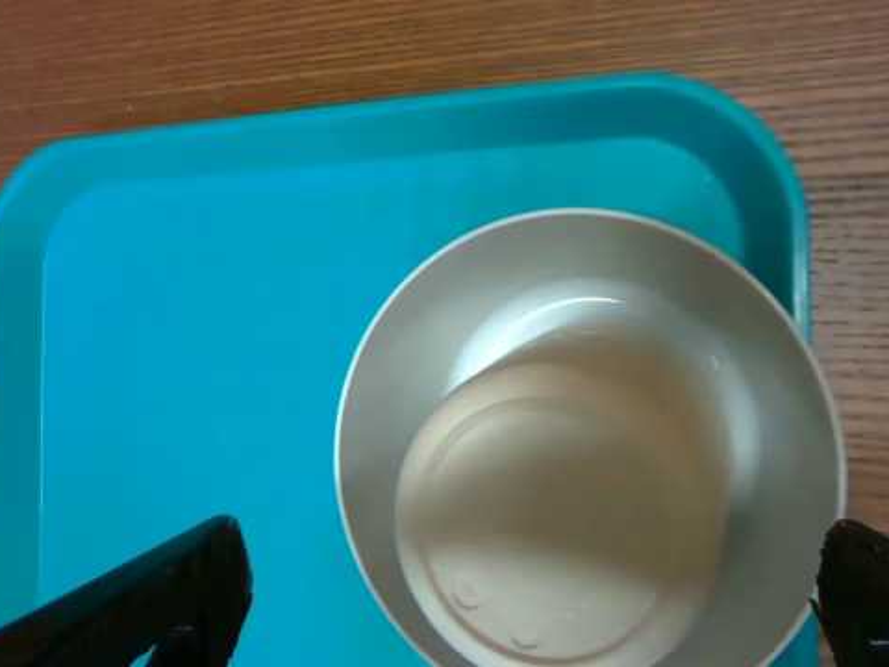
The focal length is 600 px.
The large teal tray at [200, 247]: lateral and vertical shift needed to align the TCP? left 126 mm / up 6 mm
Would moving the gripper 300 mm in its pointing direction leave it still before the large teal tray? (Y/N) N
With 50 mm more along my pointing direction, would I still be short of the light grey bowl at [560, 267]? (Y/N) Y
